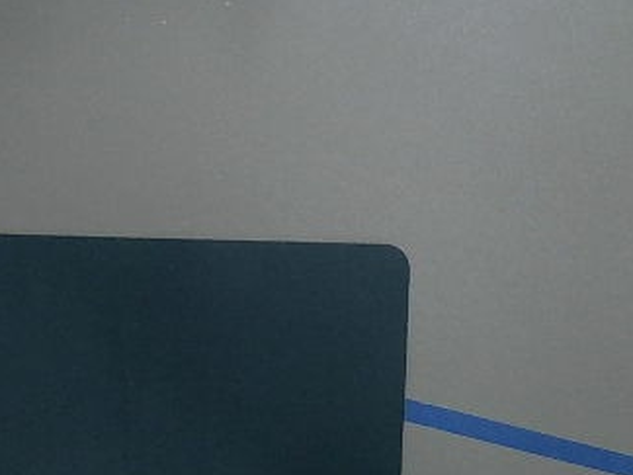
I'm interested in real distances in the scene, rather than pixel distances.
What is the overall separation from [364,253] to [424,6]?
109mm

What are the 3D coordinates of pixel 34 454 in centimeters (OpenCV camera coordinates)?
(-12.4, 9.6, 38.6)

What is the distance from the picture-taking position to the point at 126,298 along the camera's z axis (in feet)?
1.27

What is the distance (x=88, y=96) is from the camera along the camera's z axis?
38.1cm

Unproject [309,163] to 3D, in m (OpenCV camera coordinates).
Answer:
(-0.003, -0.032, 0.393)

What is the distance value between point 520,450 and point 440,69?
0.17 meters

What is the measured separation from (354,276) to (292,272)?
0.03 m

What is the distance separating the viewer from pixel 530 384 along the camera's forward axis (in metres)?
0.41

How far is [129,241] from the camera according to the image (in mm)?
386

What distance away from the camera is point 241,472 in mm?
397

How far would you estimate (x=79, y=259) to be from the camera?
383 millimetres

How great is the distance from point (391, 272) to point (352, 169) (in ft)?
0.16

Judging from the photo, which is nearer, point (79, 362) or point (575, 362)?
point (79, 362)

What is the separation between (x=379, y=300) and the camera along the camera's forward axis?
1.311 ft

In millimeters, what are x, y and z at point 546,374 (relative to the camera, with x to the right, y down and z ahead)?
(102, 61, 411)

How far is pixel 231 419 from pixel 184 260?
73 mm

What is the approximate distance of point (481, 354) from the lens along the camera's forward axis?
1.334 feet

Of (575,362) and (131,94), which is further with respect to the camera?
(575,362)

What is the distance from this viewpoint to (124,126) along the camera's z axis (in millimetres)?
383

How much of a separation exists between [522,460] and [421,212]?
0.12 meters

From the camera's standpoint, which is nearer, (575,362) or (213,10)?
(213,10)
